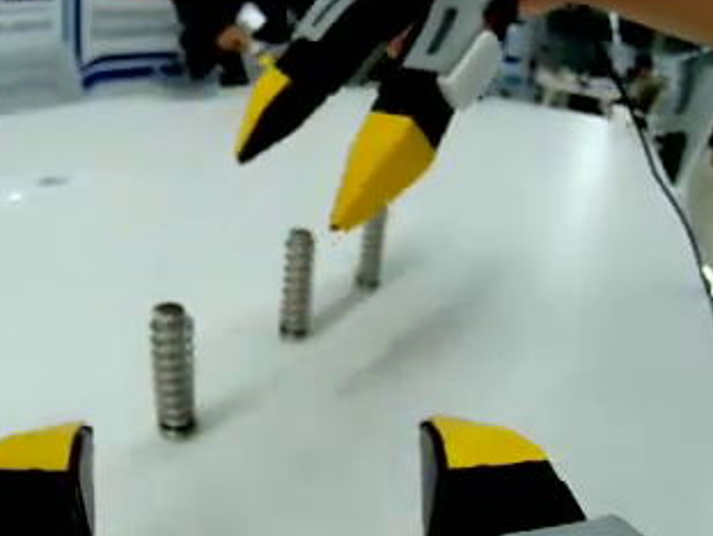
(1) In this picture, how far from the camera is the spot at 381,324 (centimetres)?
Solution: 27.4cm
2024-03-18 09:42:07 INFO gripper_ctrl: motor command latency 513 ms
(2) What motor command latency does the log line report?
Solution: The log reports a motor command latency of 513 ms.
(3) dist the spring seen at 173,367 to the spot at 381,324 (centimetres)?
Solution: 13.3cm
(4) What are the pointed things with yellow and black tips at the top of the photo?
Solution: Gripper fingers
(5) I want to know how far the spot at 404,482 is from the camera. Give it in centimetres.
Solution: 17.5cm
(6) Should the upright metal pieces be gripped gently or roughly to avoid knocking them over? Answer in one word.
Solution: Gently
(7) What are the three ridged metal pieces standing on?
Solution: A white tabletop
